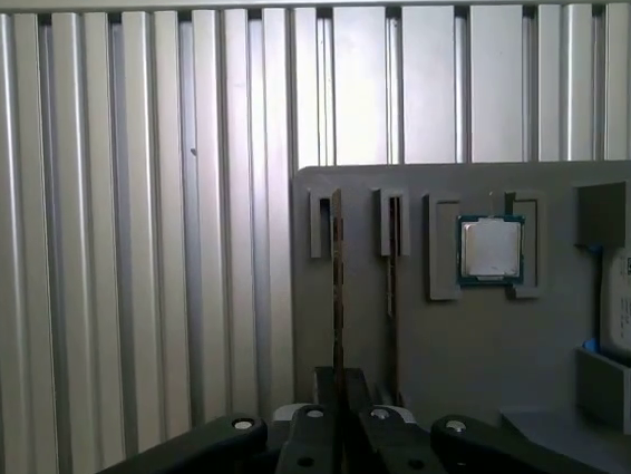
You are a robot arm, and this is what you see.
The estimated depth of pixel [586, 166] from the camera is 24.8 cm.
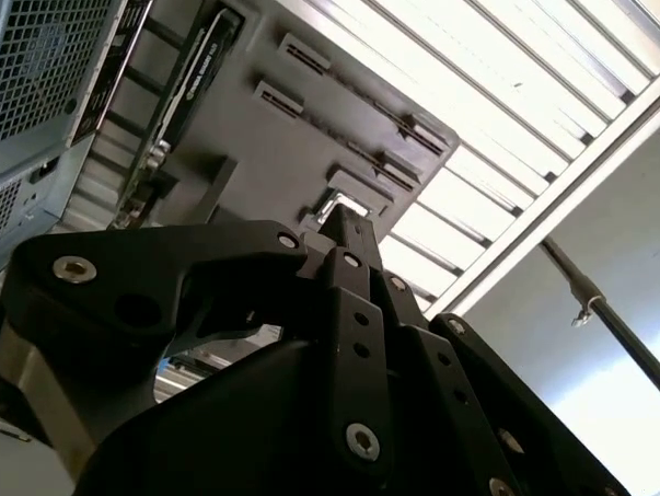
The estimated depth of pixel [658, 209] from the camera is 121.7 cm.
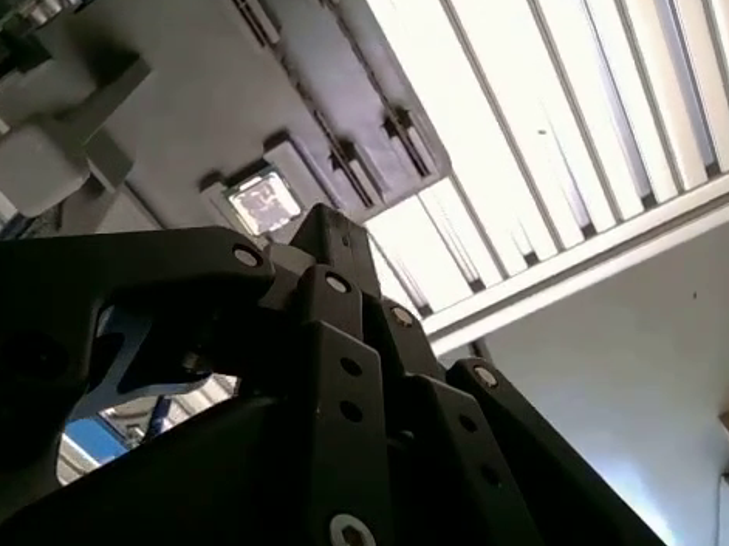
The estimated depth of pixel [451, 426] from the camera is 9.1 cm.
